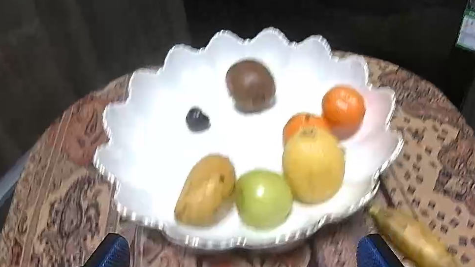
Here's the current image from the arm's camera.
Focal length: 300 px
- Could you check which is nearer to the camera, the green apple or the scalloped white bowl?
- the green apple
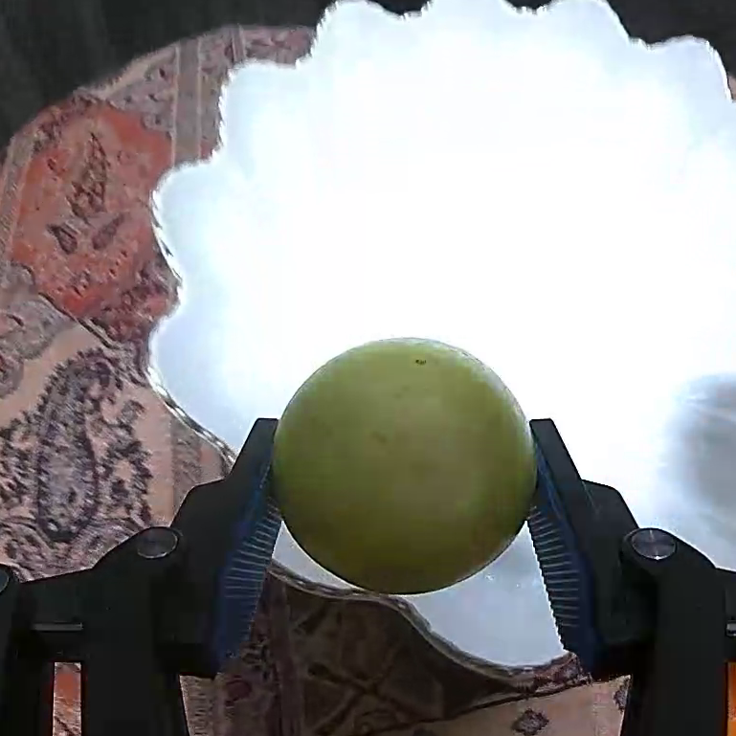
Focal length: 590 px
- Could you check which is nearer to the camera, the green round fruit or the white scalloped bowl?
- the green round fruit
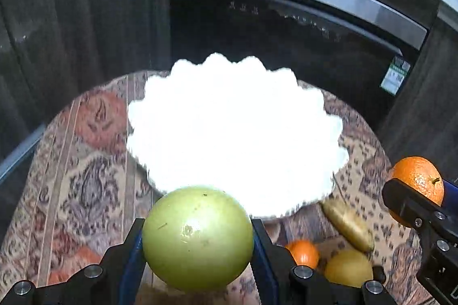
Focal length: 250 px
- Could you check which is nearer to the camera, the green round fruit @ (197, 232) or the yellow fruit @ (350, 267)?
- the green round fruit
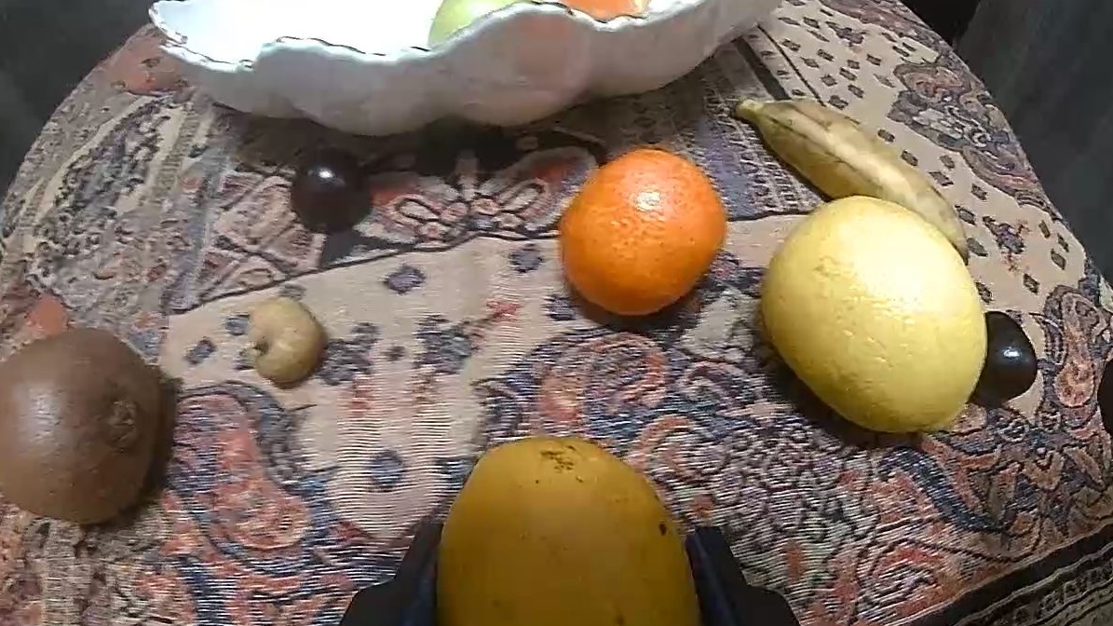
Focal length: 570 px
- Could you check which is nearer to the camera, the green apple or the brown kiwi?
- the brown kiwi
